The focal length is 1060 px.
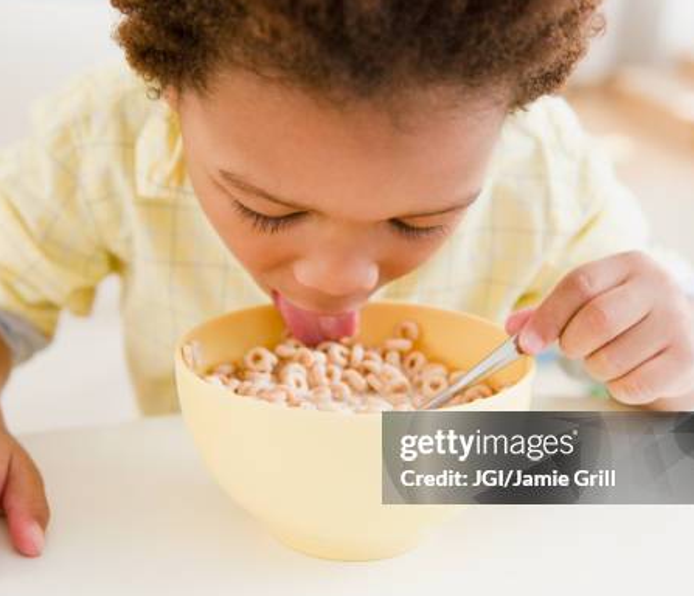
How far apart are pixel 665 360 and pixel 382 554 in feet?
0.82

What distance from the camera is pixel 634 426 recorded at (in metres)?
0.74

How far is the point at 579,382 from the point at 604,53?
423 cm

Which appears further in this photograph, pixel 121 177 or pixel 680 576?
pixel 121 177

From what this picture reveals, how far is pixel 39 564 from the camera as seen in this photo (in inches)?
23.4

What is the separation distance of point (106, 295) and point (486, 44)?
1082 millimetres

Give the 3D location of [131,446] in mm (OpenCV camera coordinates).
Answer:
(-150, 103, 731)

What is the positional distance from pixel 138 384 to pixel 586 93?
4.14m

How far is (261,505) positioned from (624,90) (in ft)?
14.1

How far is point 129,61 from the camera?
667mm

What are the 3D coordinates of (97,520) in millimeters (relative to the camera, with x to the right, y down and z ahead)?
(-152, 136, 640)

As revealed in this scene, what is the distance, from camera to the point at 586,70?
16.5 ft

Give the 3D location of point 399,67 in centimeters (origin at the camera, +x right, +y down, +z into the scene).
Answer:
(3, -12, 54)

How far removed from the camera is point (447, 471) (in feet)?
1.93

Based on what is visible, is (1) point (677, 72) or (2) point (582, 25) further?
(1) point (677, 72)

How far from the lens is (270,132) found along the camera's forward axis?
1.89 ft

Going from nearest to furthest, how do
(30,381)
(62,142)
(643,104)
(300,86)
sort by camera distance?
(300,86) → (62,142) → (30,381) → (643,104)

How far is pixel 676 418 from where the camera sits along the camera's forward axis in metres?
0.74

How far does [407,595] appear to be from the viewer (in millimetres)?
571

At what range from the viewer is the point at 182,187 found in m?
0.89

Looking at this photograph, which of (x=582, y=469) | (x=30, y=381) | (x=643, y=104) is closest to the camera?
(x=582, y=469)

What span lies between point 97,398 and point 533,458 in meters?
0.80

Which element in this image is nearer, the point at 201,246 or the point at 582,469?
the point at 582,469
